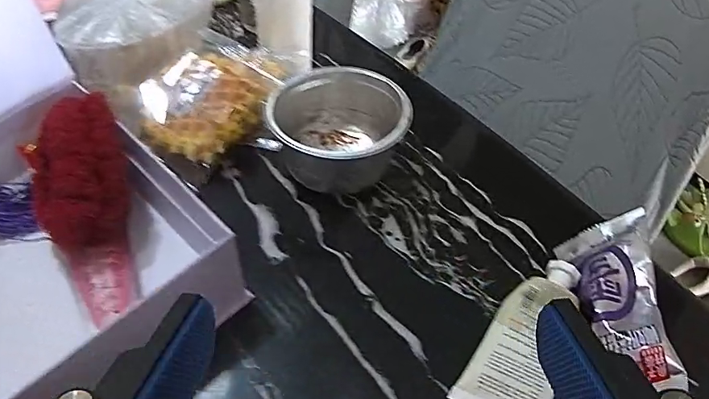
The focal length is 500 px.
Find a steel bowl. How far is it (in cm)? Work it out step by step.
Pixel: (339, 122)
Opposite edges: (281, 157), (405, 94)
Span in pixels = √((405 - 281)² + (157 - 94)²) = 139 px
Physical span ≈ 9.7 cm
Depth = focal length · physical span / span in pixels = 500 · 9.7 / 139 = 34.9 cm
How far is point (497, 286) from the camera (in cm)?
29.7
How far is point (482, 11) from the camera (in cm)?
64.1
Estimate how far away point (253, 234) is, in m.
0.316
